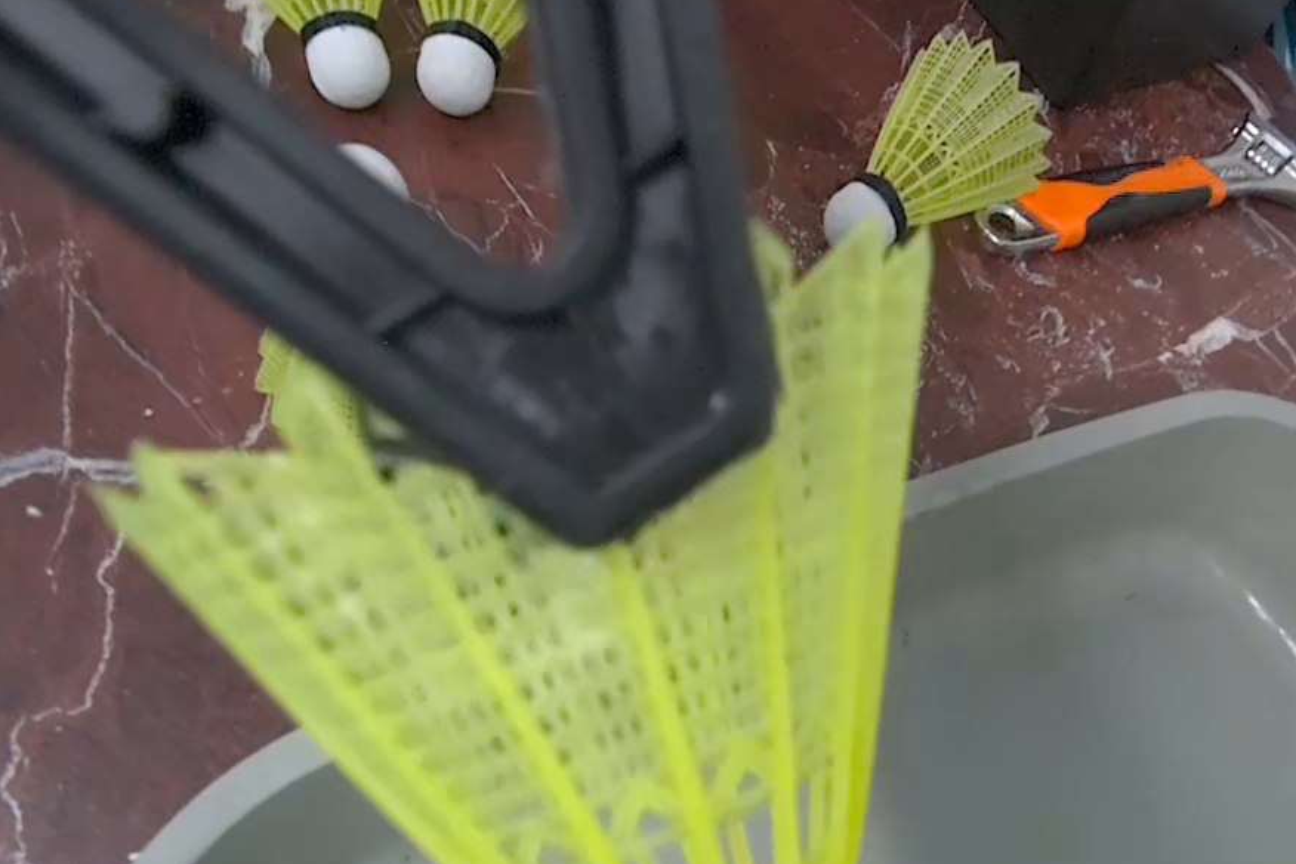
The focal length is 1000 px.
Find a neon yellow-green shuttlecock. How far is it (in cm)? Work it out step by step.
Location: (635, 707)
Endpoints: (176, 590), (884, 661)
Size in pixels = sqrt((884 - 176)^2 + (661 - 590)^2) = 712 px
True size ≈ 5.1 cm
Depth = focal length * true size / size in pixels = 1000 * 5.1 / 712 = 7.2 cm
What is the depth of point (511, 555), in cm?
6.9
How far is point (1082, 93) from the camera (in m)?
0.432
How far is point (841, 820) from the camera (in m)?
0.081
